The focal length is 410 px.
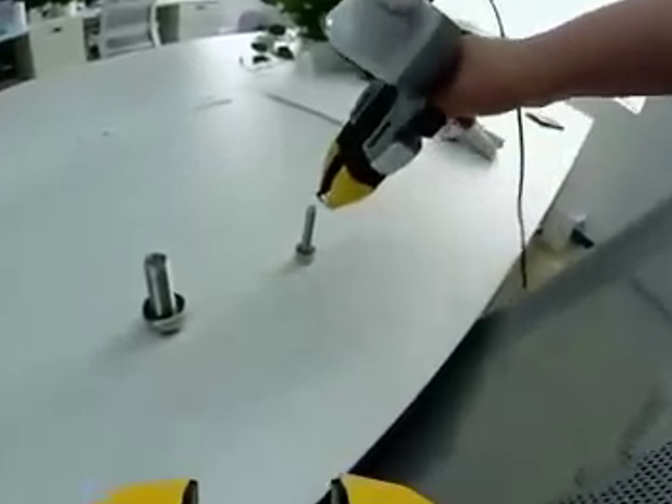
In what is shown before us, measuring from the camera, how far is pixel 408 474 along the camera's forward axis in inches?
10.15

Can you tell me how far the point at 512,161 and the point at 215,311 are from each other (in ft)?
2.202

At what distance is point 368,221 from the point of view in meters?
0.479

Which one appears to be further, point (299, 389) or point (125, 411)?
point (299, 389)

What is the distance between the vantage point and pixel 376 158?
0.301 meters

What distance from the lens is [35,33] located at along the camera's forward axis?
6.749 feet

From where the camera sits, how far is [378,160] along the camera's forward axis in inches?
11.84

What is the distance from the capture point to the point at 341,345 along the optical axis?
1.081 ft

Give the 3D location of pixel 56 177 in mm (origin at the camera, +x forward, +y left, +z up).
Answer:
(453, 372, 115)

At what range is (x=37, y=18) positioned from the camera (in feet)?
6.991

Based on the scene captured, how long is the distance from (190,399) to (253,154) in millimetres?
386

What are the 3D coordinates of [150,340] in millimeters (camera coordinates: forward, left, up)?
(294, 147, -69)

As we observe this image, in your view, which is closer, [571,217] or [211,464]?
[211,464]

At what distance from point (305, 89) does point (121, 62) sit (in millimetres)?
558

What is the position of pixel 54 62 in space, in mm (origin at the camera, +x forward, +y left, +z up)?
(2310, 2027, 1553)

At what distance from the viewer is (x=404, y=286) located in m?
0.403

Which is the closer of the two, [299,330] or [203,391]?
[203,391]

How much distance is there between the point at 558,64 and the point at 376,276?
0.262m

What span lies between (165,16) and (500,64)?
3544 millimetres

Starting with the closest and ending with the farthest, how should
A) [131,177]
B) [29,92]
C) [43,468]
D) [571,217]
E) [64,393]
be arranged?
[43,468]
[64,393]
[131,177]
[29,92]
[571,217]

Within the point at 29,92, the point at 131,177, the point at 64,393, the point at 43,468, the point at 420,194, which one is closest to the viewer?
the point at 43,468

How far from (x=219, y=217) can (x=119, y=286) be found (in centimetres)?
14.1

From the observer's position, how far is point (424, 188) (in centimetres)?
57.3
